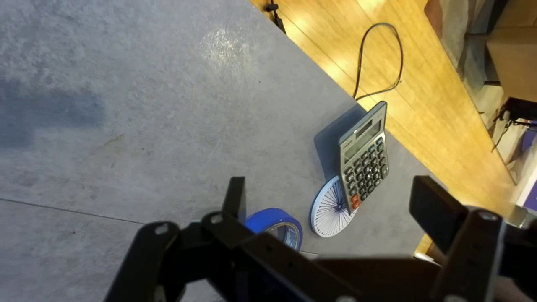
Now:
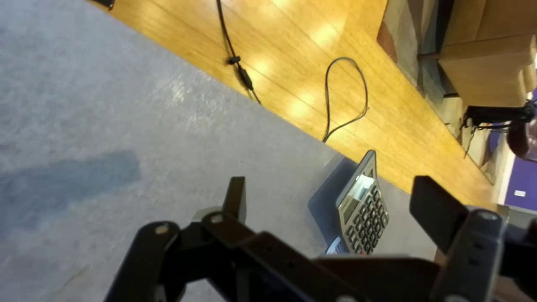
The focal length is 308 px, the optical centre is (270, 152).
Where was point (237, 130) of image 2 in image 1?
[260, 51]
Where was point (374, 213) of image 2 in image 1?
[375, 162]
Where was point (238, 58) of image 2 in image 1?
[276, 6]
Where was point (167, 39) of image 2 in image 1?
out of view
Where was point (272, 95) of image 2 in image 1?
[304, 51]
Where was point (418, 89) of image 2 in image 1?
[457, 70]
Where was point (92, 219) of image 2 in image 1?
[131, 97]
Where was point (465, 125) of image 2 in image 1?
[500, 117]
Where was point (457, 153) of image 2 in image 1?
[485, 145]
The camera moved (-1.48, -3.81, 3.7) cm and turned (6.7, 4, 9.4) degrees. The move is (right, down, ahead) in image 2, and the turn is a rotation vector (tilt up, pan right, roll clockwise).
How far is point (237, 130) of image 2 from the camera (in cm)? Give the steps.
Same point in image 1: (260, 51)
Lens distortion: small
With the camera's turn undone = (260, 51) rotated by (-6.7, -4, -9.4) degrees = (226, 94)
Parallax in y = 94 - 130 = -36 px
Pixels from centre = 94 - 152 = -58 px
Depth = (focal length * move down - pixels from centre * move ahead) / parallax = (308 * (-3.81) - (-58) * 3.7) / (-36) = (-1173.48 - (-214.6)) / (-36) = -958.88 / (-36) = 26.6 cm
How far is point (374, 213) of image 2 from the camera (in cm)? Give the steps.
Same point in image 1: (375, 162)
Lens distortion: small
With the camera's turn undone = (375, 162) rotated by (-6.7, -4, -9.4) degrees = (355, 182)
Parallax in y = 182 - 213 = -31 px
Pixels from centre = 182 - 152 = 30 px
Depth = (focal length * move down - pixels from centre * move ahead) / parallax = (308 * (-3.81) - 30 * 3.7) / (-31) = (-1173.48 - 111) / (-31) = -1284.48 / (-31) = 41.4 cm
